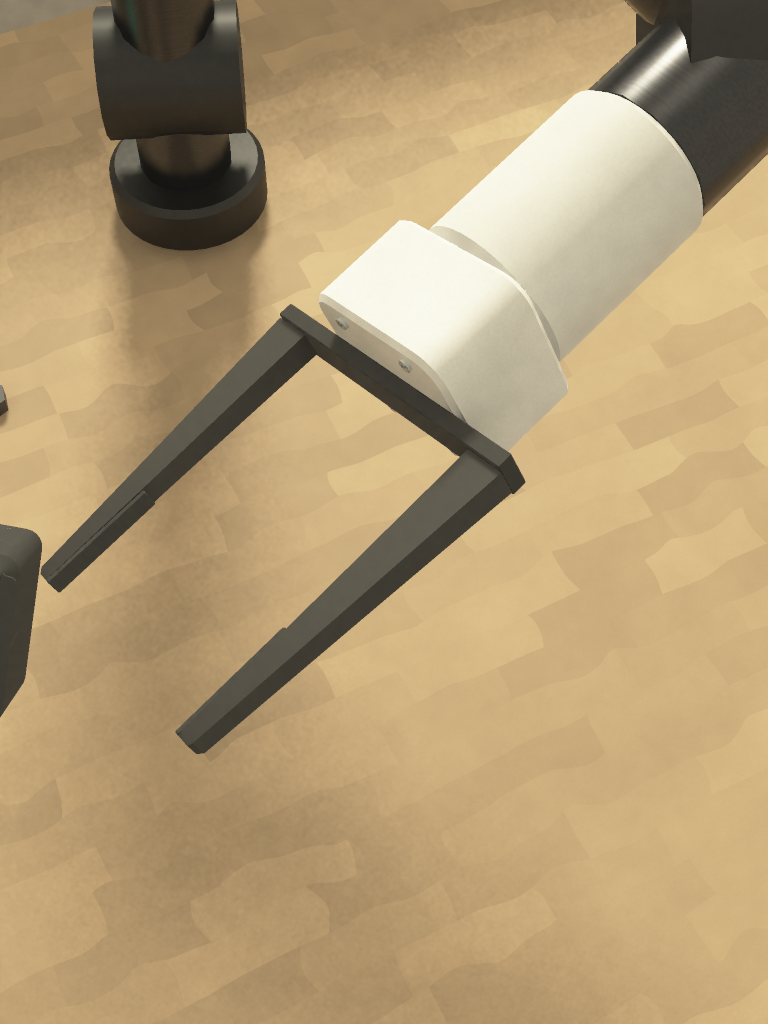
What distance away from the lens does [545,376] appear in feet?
1.441

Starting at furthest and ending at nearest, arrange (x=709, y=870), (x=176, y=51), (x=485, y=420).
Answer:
(x=176, y=51), (x=709, y=870), (x=485, y=420)

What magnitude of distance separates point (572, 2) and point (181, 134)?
358 mm

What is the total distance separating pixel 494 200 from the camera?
43.6 centimetres

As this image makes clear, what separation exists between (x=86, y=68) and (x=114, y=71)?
0.697 feet

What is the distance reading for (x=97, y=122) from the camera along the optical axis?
94.2 cm

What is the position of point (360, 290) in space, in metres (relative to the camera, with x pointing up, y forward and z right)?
(0.071, 0.439, -0.007)

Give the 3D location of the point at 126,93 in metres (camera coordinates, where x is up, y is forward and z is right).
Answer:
(0.238, 0.784, -0.147)

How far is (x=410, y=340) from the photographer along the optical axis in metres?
0.417

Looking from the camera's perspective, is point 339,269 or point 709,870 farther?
point 339,269

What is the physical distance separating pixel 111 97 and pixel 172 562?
0.883ft

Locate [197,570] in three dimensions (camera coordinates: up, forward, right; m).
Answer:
(-0.032, 0.748, -0.101)

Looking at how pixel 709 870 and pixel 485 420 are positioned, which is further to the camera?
pixel 709 870

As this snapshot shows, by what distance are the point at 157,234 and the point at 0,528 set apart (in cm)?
50.4

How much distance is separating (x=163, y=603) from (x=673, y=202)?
1.287 ft

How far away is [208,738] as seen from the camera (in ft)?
1.307

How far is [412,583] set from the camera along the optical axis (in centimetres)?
74.4

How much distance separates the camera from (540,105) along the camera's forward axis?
953 mm

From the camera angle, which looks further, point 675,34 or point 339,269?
point 339,269

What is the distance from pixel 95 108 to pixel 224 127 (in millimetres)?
182

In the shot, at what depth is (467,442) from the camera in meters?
0.415

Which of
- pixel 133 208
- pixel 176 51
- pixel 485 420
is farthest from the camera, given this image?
pixel 133 208

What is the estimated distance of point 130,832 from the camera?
0.668 m
